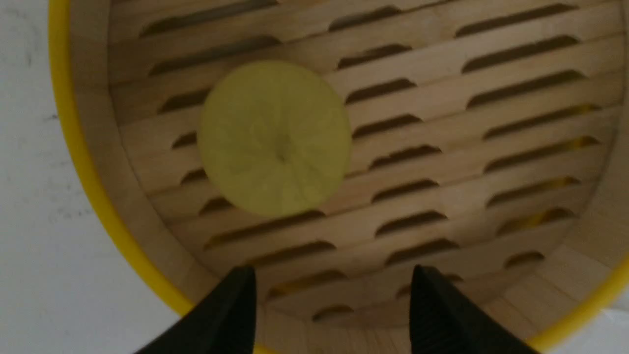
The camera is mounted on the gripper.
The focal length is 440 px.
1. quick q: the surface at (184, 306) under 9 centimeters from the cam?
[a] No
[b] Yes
[a] No
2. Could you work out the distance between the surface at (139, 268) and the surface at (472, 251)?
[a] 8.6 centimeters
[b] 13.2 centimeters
[b] 13.2 centimeters
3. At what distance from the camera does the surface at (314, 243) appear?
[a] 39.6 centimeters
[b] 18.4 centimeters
[b] 18.4 centimeters
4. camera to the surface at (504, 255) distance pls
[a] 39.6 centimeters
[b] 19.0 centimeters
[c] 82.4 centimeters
[b] 19.0 centimeters
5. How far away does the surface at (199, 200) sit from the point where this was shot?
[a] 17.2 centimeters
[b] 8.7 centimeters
[a] 17.2 centimeters
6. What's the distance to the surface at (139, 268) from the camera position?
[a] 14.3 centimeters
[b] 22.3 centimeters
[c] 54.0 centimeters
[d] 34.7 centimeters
[a] 14.3 centimeters
